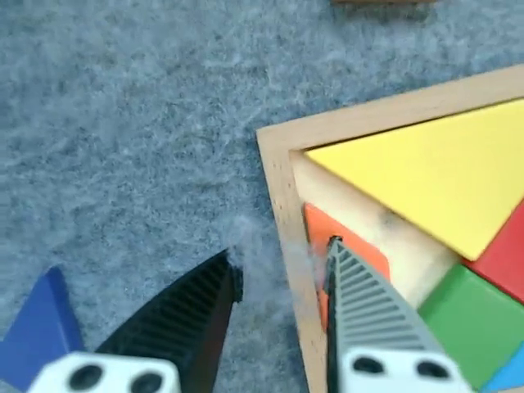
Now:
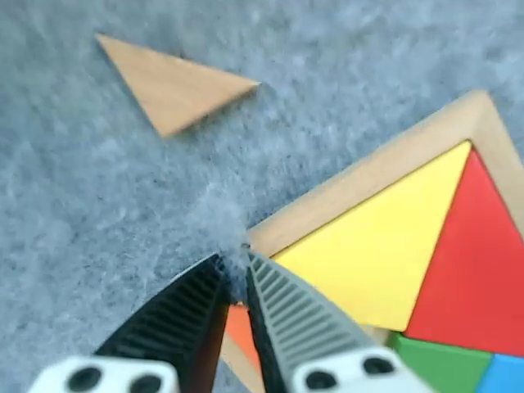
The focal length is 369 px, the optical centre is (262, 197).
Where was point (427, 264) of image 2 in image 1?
[520, 195]
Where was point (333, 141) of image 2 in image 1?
[465, 53]
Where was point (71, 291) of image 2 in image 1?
[138, 126]
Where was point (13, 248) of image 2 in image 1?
[99, 57]
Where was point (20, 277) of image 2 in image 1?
[90, 92]
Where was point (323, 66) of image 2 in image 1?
out of view
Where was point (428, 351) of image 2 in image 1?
[490, 296]
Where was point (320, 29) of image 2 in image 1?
out of view
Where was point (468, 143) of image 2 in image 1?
out of view
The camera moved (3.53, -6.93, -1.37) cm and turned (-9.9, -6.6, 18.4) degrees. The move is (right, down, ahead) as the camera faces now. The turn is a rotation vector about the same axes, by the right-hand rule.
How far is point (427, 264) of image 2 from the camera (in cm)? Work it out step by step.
Same point in image 1: (520, 195)
Lens distortion: small
Without the rotation = (520, 195) rotated by (9.9, 6.6, -18.4) degrees = (573, 28)
Disparity in y = 28 - 264 = -236 px
Pixels from centre = 28 - 197 = -169 px
Depth = (focal length * move down - pixels from centre * move ahead) / disparity = (369 * (-6.93) - (-169) * (-1.37)) / (-236) = (-2557.17 - 231.53) / (-236) = -2788.7 / (-236) = 11.8 cm
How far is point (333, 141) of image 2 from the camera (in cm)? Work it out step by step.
Same point in image 1: (465, 53)
Lens distortion: small
Without the rotation = (465, 53) rotated by (9.9, 6.6, -18.4) degrees = (471, -117)
Disparity in y = -117 - 141 = -258 px
Pixels from centre = -117 - 197 = -314 px
Depth = (focal length * move down - pixels from centre * move ahead) / disparity = (369 * (-6.93) - (-314) * (-1.37)) / (-258) = (-2557.17 - 430.18) / (-258) = -2987.35 / (-258) = 11.6 cm
